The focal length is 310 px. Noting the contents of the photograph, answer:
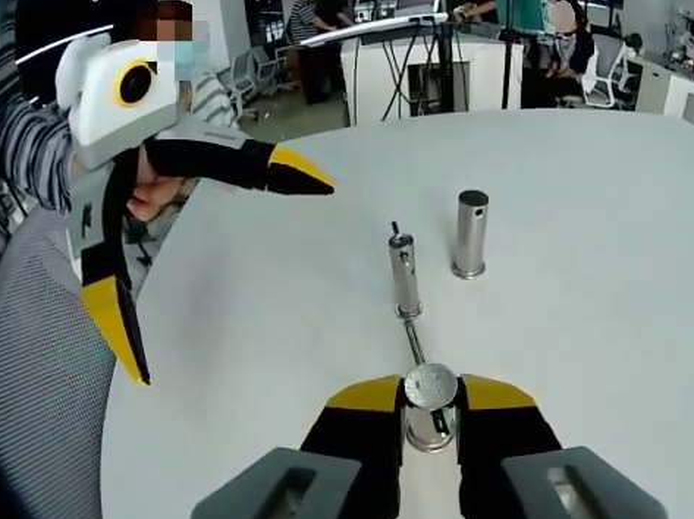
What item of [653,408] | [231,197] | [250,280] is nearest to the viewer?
[653,408]

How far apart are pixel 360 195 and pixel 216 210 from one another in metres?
0.189

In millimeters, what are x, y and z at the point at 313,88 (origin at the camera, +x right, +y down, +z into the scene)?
(-510, -2093, 3447)

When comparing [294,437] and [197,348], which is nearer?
[294,437]

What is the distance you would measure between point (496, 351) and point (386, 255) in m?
0.117

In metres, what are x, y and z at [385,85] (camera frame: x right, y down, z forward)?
(0.196, -1.083, 1.715)

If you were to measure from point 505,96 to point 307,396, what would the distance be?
73.67 inches

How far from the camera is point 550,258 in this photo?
0.209 m

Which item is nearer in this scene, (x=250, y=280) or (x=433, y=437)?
(x=433, y=437)

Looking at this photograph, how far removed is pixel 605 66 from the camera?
1328 mm

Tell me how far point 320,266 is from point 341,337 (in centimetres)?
7.4

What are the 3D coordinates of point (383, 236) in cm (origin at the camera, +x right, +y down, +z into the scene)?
(3.2, -2.0, 27.0)

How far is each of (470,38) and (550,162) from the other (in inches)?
76.88

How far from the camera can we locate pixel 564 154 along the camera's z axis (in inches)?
12.66

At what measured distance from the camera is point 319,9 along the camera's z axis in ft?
8.732

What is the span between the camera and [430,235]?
0.259 m

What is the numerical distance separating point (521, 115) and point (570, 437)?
20.18 inches

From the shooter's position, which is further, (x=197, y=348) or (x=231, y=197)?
(x=231, y=197)

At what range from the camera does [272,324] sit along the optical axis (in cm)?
22.4

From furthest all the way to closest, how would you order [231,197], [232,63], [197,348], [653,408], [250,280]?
[232,63]
[231,197]
[250,280]
[197,348]
[653,408]

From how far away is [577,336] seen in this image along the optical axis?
157mm

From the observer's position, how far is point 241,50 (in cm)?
330.3

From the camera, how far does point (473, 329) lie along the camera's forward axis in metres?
0.186
